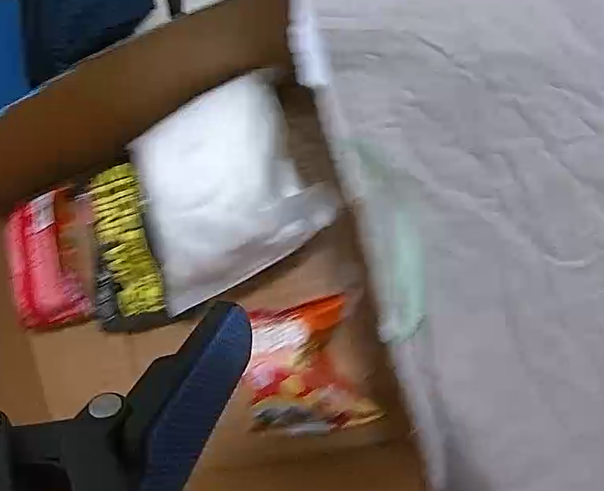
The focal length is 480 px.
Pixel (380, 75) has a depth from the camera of 29.6 cm.
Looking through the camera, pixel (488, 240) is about 27.4 cm away.
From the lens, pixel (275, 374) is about 24.7 cm away.
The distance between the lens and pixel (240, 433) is 30.5 cm.
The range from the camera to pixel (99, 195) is 33.3 cm.
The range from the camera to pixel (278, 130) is 27.8 cm.
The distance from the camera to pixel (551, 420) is 25.4 cm.
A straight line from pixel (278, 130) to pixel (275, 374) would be 13.7 cm long.
